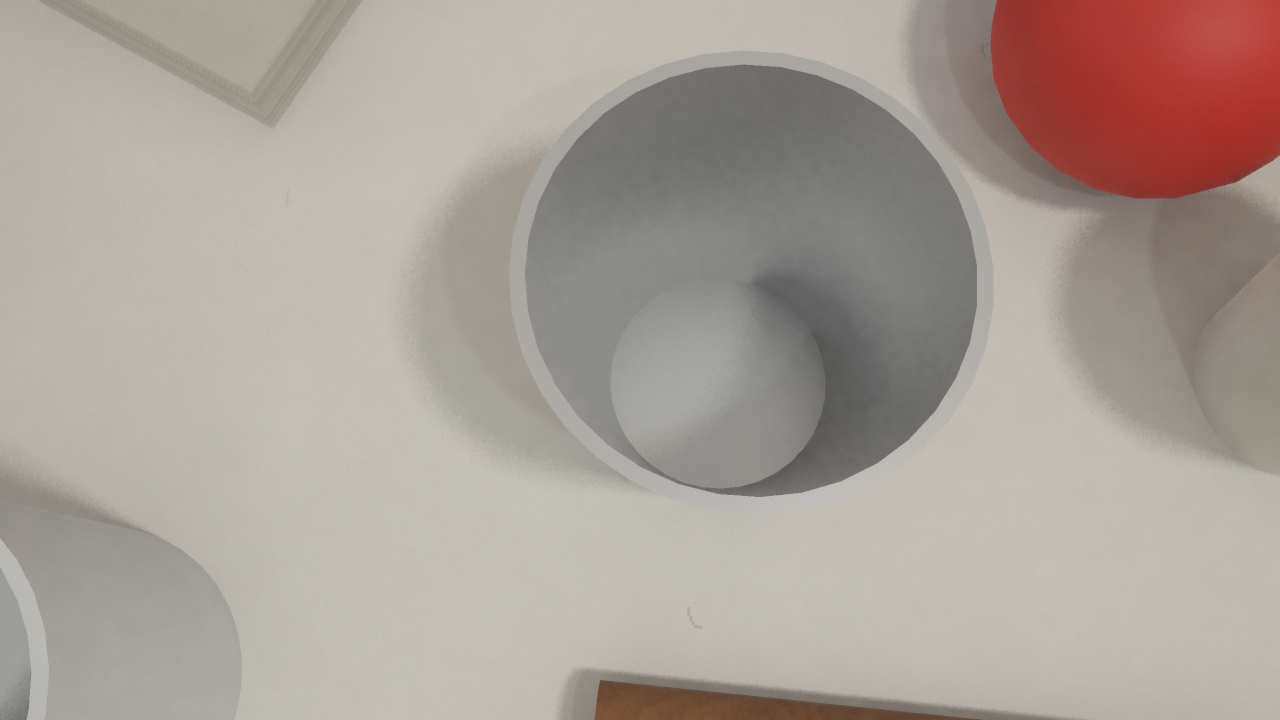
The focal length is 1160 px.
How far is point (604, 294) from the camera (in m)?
0.282
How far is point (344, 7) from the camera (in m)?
0.331
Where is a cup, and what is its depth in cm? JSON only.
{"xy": [751, 282], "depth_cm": 31.3}
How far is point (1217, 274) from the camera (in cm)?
31.9
